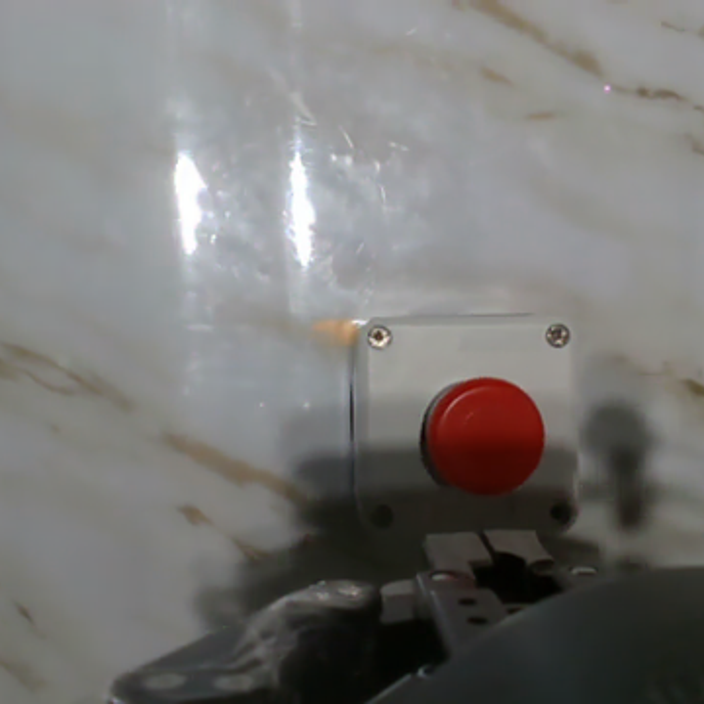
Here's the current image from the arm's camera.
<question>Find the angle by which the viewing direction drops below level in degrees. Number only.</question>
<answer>87</answer>
